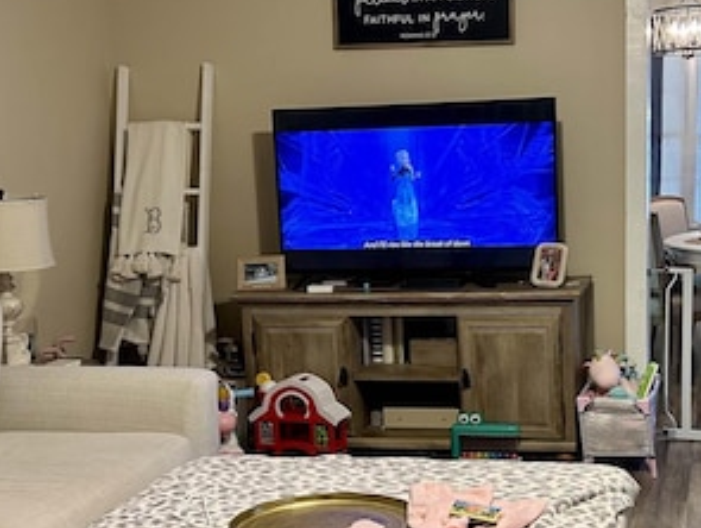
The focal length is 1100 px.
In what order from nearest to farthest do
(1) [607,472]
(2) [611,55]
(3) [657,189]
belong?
1. (1) [607,472]
2. (2) [611,55]
3. (3) [657,189]

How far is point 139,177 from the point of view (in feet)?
16.2

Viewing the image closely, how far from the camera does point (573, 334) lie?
4.20 m

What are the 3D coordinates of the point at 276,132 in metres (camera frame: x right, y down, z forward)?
(-0.30, -0.55, 4.64)

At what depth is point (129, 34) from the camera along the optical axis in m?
5.07

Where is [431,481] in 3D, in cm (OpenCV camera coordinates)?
(20, 53, 265)

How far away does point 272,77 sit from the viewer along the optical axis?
4.87m

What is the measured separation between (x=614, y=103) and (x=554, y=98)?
256 millimetres

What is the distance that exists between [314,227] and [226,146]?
63cm

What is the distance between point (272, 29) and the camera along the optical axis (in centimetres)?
484

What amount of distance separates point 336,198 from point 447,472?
2.07m

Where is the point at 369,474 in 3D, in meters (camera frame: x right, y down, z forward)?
(0.05, 0.53, 2.76)

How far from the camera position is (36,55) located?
458 cm

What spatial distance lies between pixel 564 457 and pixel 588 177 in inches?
45.8

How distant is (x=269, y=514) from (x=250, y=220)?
8.67 ft

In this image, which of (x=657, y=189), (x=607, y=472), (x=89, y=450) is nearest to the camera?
(x=607, y=472)

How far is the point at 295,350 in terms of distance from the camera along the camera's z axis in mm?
4500

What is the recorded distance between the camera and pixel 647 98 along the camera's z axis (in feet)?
14.5

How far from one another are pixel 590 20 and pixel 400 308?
4.63ft

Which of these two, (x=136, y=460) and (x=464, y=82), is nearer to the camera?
(x=136, y=460)

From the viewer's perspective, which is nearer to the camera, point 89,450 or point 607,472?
point 607,472

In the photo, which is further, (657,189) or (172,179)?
(657,189)

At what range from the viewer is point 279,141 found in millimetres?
4649
